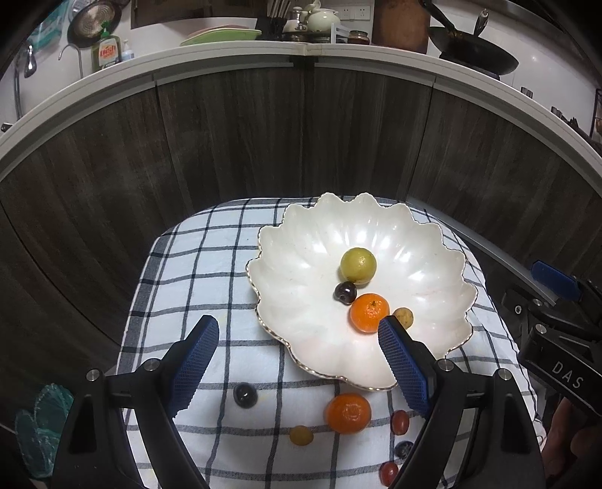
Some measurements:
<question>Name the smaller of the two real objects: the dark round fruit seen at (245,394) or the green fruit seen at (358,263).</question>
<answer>dark round fruit</answer>
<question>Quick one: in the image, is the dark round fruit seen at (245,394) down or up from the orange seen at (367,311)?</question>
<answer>down</answer>
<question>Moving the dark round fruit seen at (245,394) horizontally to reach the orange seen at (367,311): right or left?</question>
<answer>right</answer>
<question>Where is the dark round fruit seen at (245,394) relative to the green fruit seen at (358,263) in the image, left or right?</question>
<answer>left</answer>
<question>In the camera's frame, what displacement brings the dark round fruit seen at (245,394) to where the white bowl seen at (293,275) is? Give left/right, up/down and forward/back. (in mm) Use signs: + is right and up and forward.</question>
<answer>46, 109, 115</answer>
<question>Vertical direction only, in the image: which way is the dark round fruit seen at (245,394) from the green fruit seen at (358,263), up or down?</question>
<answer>down</answer>
